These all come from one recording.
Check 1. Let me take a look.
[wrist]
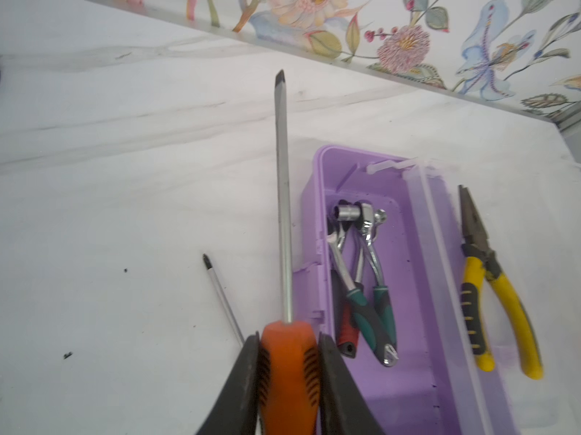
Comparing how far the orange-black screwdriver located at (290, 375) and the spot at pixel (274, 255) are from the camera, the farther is the spot at pixel (274, 255).
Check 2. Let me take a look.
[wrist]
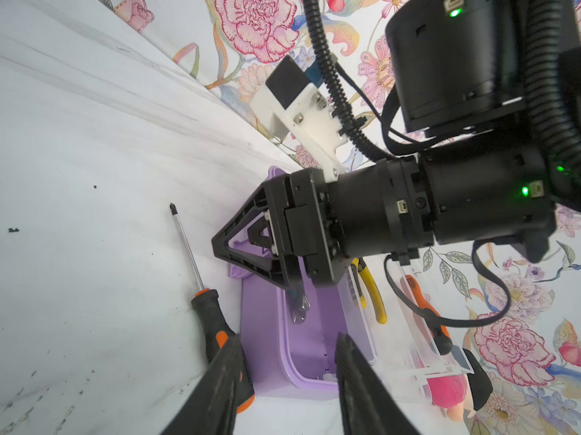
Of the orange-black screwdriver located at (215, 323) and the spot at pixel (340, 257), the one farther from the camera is the orange-black screwdriver located at (215, 323).
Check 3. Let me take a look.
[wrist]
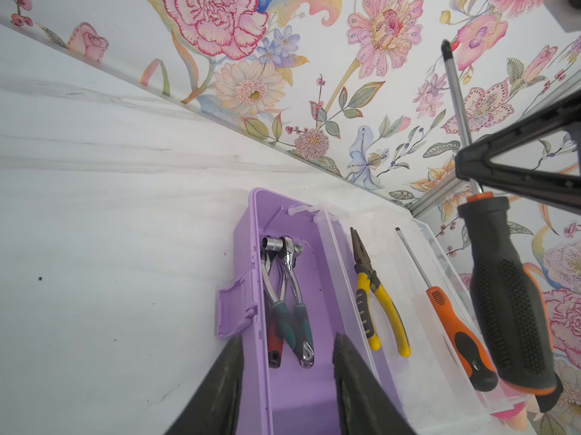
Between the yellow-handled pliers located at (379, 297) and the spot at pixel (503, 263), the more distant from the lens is the yellow-handled pliers located at (379, 297).
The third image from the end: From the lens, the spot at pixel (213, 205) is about 27 cm away.
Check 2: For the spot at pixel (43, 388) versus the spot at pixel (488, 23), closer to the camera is the spot at pixel (488, 23).
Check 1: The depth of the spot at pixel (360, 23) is 40 cm.
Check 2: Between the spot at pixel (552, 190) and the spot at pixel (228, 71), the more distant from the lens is the spot at pixel (228, 71).
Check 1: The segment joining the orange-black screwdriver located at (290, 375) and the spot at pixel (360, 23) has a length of 49 cm.
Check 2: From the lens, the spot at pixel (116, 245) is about 22 cm away.
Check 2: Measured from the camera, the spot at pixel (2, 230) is 17 cm away.
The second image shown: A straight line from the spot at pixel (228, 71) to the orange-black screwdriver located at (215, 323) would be 49 cm long.
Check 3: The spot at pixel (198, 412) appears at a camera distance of 6 cm.
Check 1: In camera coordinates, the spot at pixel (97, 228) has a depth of 23 cm.
